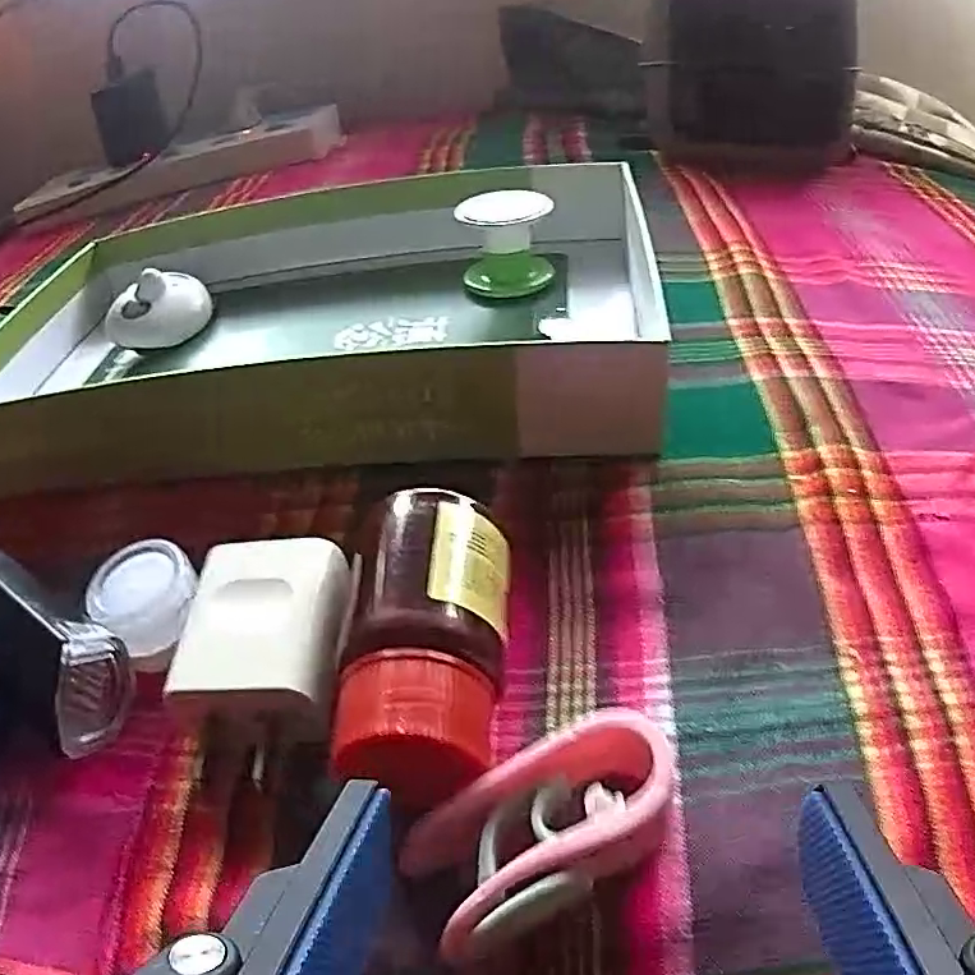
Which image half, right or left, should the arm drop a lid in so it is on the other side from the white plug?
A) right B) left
A
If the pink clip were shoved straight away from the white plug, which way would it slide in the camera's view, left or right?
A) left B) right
B
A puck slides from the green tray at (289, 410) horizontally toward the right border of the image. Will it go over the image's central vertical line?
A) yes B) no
A
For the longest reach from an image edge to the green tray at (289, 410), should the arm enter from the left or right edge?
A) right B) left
A
